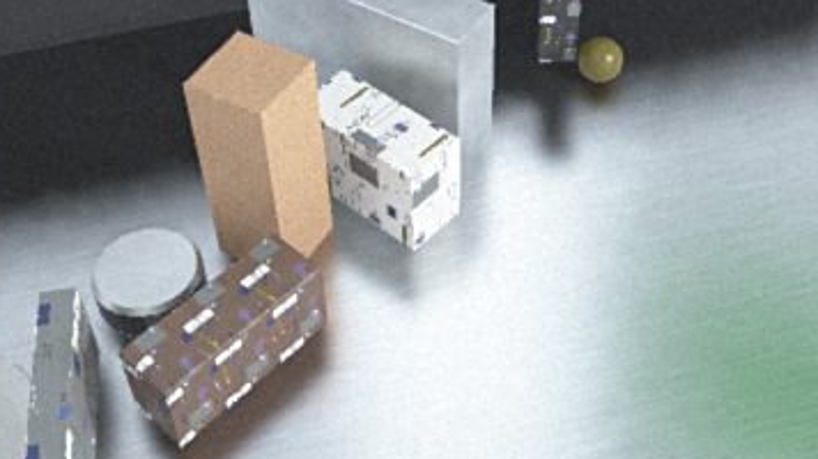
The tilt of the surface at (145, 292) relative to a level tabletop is 0°.
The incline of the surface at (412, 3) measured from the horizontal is 0°.
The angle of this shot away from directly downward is 41°.
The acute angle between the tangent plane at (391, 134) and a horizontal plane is 0°.
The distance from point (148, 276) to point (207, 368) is 119 mm.
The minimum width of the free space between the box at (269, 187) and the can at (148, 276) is 21 mm.
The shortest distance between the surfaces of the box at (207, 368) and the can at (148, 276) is 27 mm.
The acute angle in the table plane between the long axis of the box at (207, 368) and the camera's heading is 45°.
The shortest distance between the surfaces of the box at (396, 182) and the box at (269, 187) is 25 mm.
